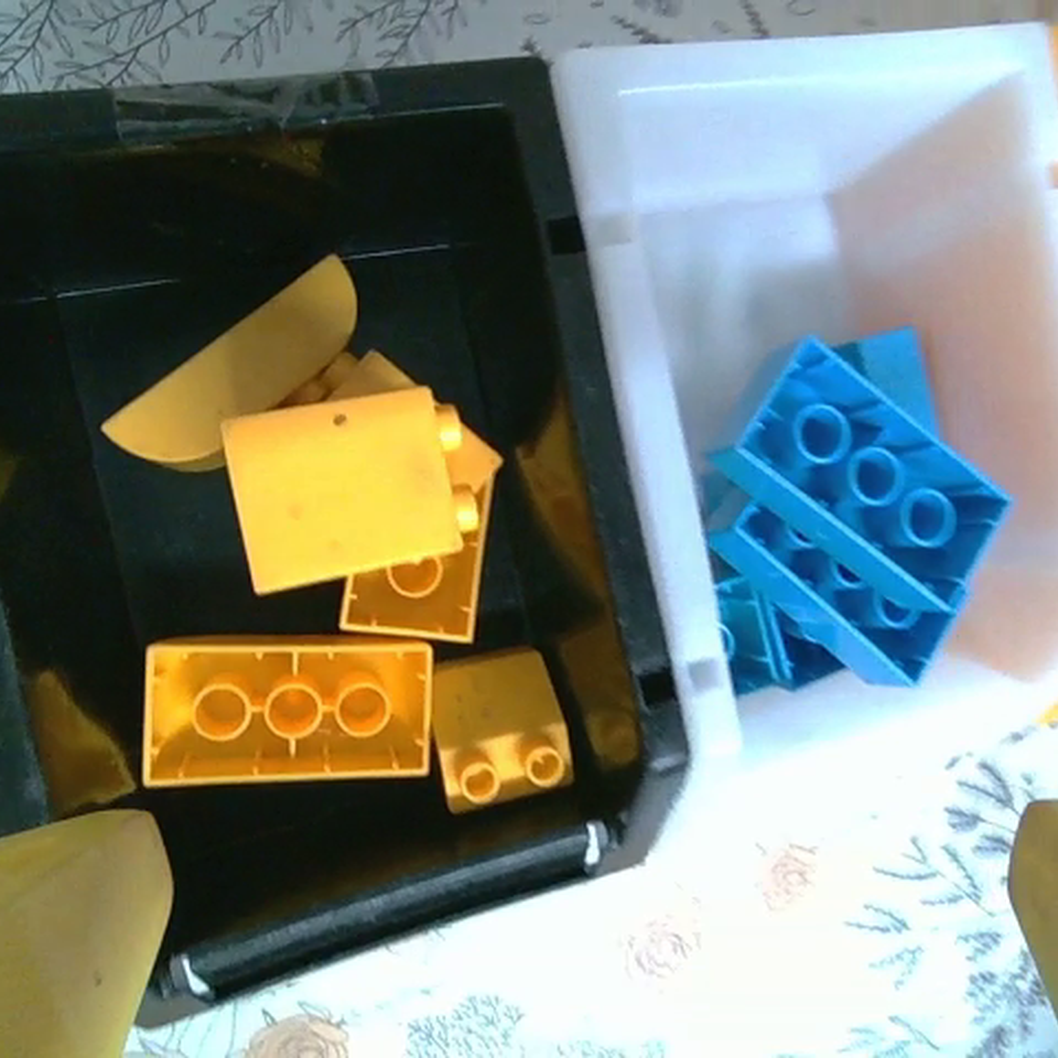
Locate the orange-yellow plastic brick at pixel column 243, row 710 first; is the black bin at pixel column 62, row 243 on its left or right side in the image?
Left.
Along the horizontal axis of the image, is the white rectangular plastic bin at pixel column 836, row 188 left or right of the orange-yellow plastic brick at pixel column 243, row 710?
Right.
Which way in the image, up or down, should the robot move the orange-yellow plastic brick at pixel column 243, row 710 to put it at the white rectangular plastic bin at pixel column 836, row 188?
Up.
Can you confirm whether the orange-yellow plastic brick at pixel column 243, row 710 is narrower than 13 mm?
No.
For moving the orange-yellow plastic brick at pixel column 243, row 710 to the black bin at pixel column 62, row 243, state the direction in the image: up or down.
Up.
